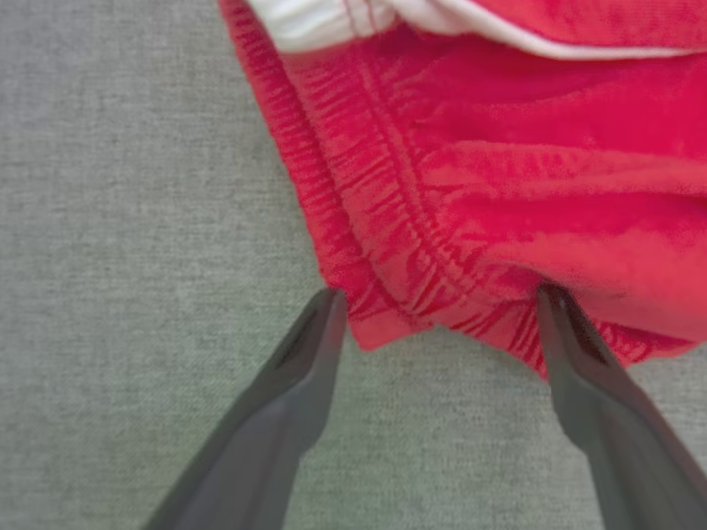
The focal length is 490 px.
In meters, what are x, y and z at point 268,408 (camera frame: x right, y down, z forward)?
(-0.013, 0.022, 0.076)

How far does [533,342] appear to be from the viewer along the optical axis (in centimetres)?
10.8

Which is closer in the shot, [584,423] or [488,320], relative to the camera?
[584,423]

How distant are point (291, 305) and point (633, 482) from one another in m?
0.09

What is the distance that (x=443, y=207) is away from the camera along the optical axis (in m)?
0.10

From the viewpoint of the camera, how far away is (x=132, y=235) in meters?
0.13

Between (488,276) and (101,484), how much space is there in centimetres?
10.9

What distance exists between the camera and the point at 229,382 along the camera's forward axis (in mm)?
123

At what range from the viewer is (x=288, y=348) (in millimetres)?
88

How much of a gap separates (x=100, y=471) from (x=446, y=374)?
3.52 inches

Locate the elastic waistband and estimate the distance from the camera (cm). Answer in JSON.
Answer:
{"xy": [347, 176], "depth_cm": 10.3}

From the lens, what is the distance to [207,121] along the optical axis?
0.414 feet

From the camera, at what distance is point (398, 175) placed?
0.327 ft

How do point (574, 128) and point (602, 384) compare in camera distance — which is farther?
point (574, 128)

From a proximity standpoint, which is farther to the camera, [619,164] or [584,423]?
[619,164]

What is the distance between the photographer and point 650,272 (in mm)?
95

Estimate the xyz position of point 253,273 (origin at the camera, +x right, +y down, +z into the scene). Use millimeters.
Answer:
(-24, 2, 123)

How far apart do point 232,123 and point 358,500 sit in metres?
0.10
